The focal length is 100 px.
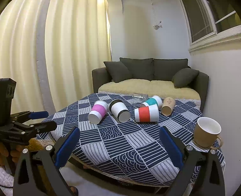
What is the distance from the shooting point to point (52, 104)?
0.805m

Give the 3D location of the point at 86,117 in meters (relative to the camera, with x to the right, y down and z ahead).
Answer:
(-0.162, 0.094, 0.435)

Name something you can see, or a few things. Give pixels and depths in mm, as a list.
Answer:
- plain brown cup (168, 105): 394 mm

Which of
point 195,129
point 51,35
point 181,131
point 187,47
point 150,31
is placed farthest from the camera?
point 150,31

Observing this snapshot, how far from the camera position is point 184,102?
527 millimetres

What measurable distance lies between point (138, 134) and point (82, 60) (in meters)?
1.230

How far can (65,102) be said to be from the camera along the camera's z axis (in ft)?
3.406

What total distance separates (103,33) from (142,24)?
2.317 ft

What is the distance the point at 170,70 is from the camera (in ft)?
3.915

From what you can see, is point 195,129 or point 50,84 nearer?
point 195,129

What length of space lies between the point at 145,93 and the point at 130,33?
1.148 metres

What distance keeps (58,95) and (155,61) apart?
4.479ft

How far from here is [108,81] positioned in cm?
126.5

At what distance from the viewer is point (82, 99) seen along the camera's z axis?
2.228ft

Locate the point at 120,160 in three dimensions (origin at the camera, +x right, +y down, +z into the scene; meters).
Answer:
(0.000, 0.162, 0.219)

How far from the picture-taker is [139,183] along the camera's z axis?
213mm

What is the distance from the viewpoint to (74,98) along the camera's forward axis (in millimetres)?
1166

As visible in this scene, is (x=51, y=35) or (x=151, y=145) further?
(x=51, y=35)
